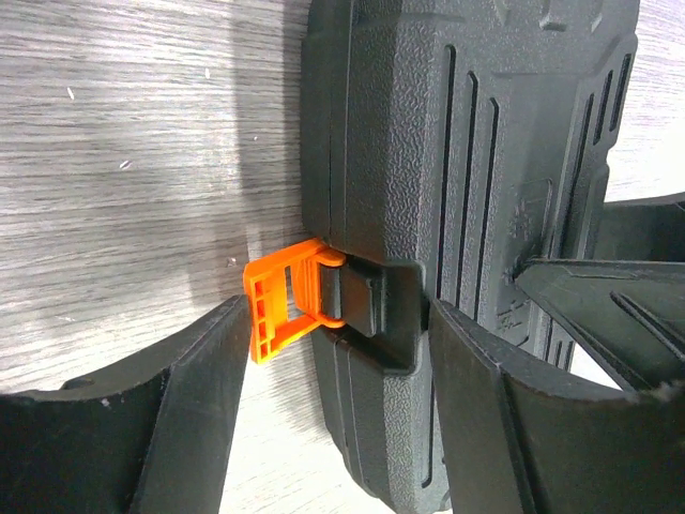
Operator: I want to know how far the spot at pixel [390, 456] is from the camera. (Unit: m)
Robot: 0.16 metres
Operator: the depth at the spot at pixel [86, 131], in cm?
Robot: 13 centimetres
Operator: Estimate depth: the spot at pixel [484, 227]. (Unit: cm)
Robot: 15 centimetres
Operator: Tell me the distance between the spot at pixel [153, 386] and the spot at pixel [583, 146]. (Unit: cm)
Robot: 18 centimetres
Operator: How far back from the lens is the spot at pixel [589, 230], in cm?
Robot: 20 centimetres
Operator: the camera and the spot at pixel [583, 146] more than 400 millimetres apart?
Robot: nope
